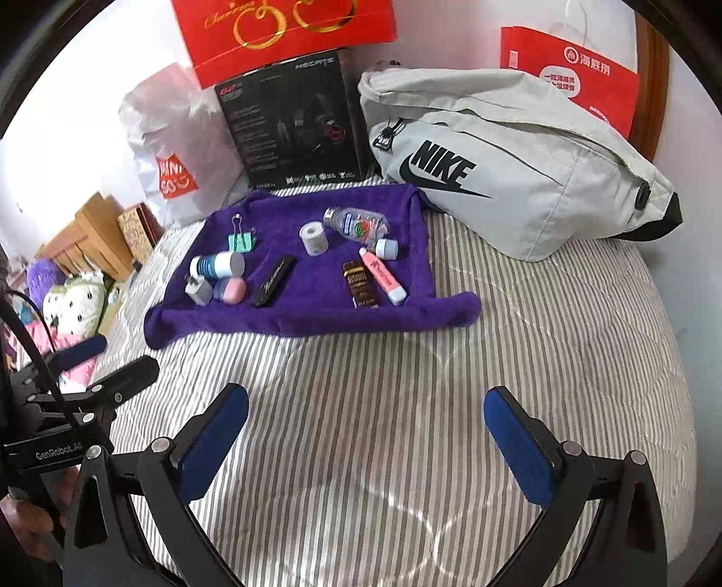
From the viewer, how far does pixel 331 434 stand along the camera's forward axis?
0.712 feet

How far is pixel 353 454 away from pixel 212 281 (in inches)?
10.82

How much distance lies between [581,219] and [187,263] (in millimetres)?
493

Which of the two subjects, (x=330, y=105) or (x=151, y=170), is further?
(x=151, y=170)

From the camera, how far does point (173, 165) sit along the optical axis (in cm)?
32.7

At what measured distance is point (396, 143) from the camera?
339 mm

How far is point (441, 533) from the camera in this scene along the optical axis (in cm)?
15.6

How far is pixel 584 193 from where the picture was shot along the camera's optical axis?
0.604 feet

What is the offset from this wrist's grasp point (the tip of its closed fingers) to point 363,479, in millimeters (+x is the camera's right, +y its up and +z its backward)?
(-4, -102, -62)

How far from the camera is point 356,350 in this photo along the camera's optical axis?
0.261 metres

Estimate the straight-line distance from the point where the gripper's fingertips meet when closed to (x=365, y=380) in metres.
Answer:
0.118

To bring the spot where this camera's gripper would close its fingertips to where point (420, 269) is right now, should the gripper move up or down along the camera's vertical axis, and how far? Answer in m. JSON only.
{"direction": "up", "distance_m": 0.073}

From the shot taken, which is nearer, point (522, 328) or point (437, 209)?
point (522, 328)

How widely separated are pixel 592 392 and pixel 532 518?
0.132 m

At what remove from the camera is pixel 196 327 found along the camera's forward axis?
28.7 centimetres

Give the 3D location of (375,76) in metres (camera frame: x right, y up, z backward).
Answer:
(0.012, 0.312, -0.281)

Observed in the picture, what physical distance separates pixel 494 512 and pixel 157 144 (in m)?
0.597

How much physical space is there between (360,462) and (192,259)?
0.350 m

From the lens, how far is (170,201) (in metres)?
0.388

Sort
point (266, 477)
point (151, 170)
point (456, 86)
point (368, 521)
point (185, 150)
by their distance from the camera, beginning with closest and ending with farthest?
point (368, 521) < point (266, 477) < point (456, 86) < point (185, 150) < point (151, 170)

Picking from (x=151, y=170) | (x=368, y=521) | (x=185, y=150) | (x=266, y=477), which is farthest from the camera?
(x=151, y=170)

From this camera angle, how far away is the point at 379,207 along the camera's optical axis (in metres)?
0.362

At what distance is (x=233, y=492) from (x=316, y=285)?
9.28 inches

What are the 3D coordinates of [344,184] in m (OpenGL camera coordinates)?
(-0.038, 0.209, -0.442)

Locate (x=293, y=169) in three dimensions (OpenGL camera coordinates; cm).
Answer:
(-12.6, 23.6, -42.4)

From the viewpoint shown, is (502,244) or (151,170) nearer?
(502,244)

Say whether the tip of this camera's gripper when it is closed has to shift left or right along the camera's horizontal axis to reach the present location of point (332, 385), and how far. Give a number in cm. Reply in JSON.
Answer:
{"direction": "left", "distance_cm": 3.3}
